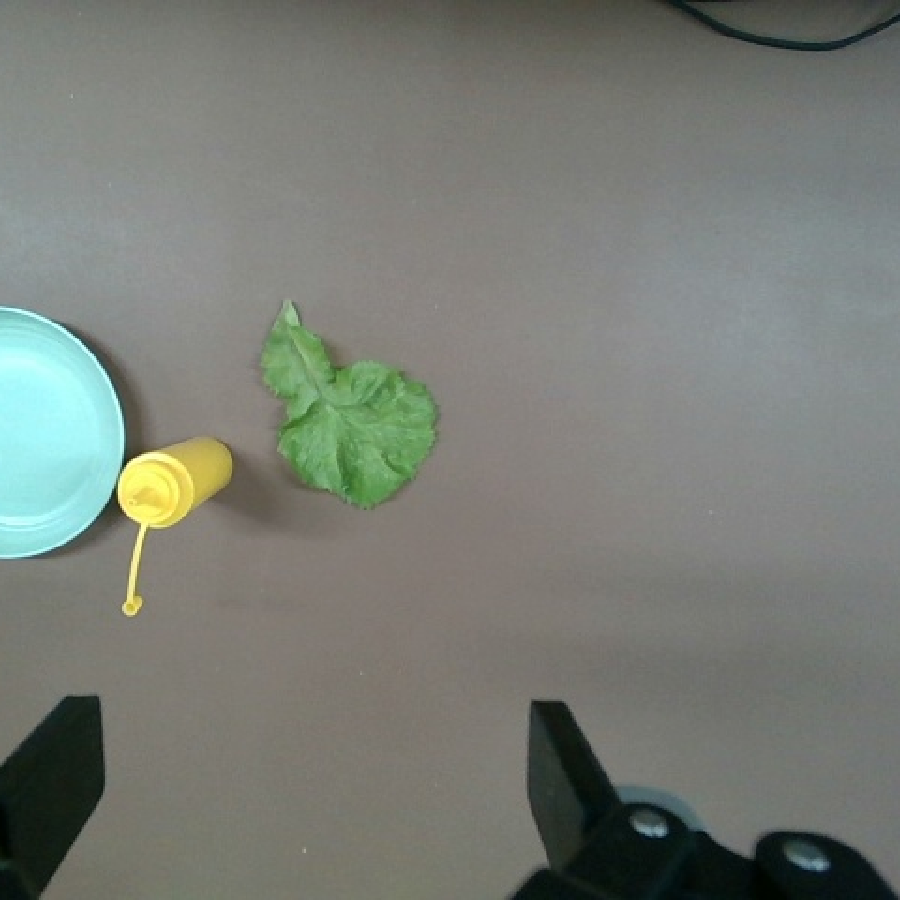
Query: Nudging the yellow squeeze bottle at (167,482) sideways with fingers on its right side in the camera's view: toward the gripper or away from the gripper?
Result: away from the gripper
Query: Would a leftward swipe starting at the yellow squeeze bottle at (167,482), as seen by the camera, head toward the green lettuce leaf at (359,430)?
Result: no
